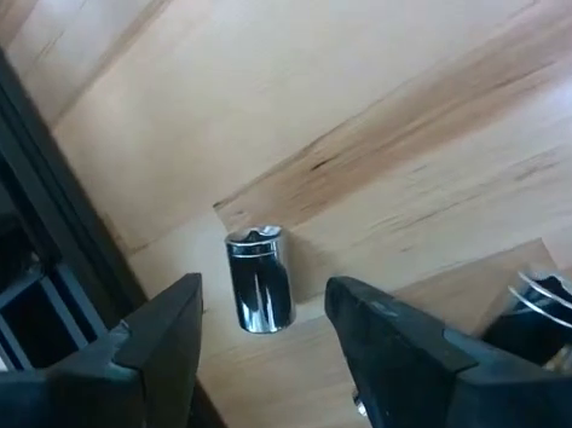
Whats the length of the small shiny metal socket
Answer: About 28 millimeters
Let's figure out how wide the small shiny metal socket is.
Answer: About 15 millimeters
